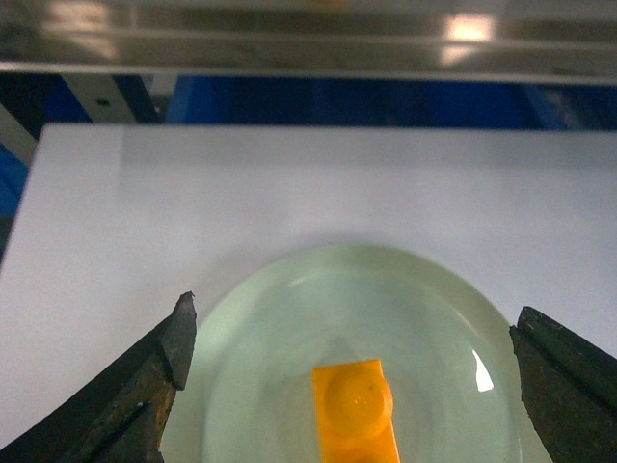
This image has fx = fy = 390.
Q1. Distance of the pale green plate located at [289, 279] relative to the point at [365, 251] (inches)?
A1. 1.8

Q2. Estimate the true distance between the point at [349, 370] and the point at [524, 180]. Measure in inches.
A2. 7.7

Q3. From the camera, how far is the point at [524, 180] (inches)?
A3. 10.4

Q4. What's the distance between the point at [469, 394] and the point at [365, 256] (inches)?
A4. 3.5

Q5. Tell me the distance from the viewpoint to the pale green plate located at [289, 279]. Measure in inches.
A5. 8.5

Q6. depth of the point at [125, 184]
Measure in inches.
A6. 9.7

